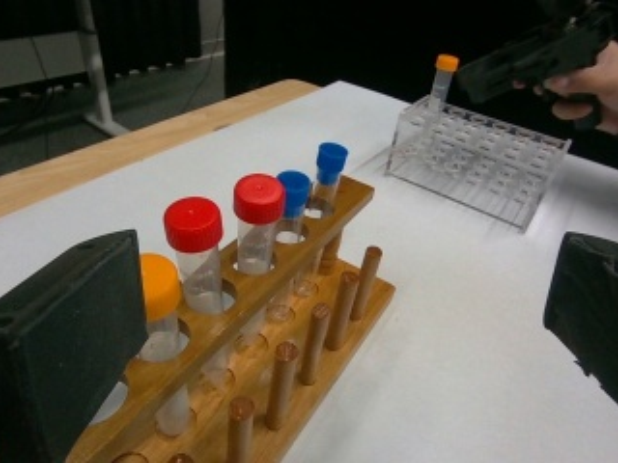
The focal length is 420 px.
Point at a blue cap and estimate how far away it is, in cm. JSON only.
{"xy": [294, 180], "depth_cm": 19.9}
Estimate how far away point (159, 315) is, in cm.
14.3
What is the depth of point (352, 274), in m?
0.23
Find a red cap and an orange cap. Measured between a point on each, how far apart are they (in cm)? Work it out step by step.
Red cap: pixel (192, 220), depth ≈ 14.8 cm
Orange cap: pixel (159, 271), depth ≈ 14.3 cm
Offset across the image ≈ 2.0 cm
Depth offset = 14.8 − 14.3 = 0.5 cm
Distance = √(offset across the image² + depth offset²) = √(2.0² + 0.5²) = 2.1 cm
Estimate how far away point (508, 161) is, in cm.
38.1
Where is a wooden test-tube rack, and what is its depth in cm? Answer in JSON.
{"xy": [124, 438], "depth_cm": 14.0}
